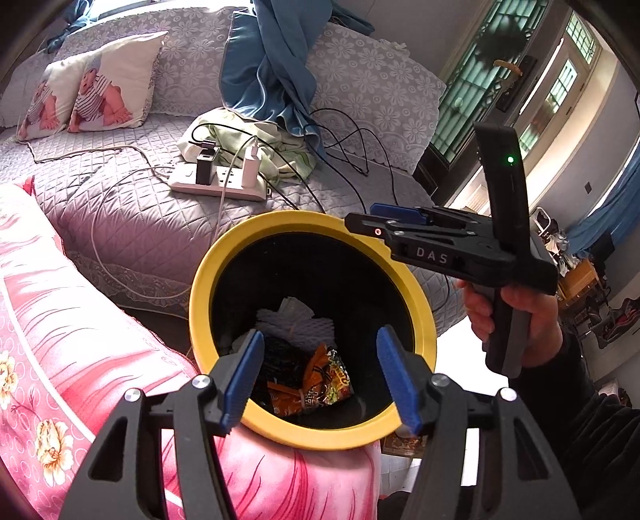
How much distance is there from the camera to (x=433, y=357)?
0.248 m

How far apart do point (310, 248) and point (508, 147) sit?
26.6 cm

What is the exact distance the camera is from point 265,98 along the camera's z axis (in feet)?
1.663

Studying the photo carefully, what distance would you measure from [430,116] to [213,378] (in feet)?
3.319

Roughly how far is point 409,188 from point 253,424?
81.4 centimetres

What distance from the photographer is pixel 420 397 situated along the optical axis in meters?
0.072

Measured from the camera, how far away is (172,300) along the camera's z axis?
1.472ft

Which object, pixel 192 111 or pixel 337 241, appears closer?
pixel 337 241

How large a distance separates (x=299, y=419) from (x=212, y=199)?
0.397 m

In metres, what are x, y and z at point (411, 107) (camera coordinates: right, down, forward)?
(0.331, -0.602, 0.705)

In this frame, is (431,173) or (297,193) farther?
(431,173)

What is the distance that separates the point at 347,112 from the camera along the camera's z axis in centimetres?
71.1

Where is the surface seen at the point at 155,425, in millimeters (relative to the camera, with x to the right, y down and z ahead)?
(-59, 55, 60)

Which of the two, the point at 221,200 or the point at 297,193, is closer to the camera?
the point at 221,200

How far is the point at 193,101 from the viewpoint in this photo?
0.620 m

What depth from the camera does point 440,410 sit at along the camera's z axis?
0.062m

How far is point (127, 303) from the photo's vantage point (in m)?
0.427

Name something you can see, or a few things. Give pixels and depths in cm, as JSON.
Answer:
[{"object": "green-barred door", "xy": [475, 92], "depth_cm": 70.6}]
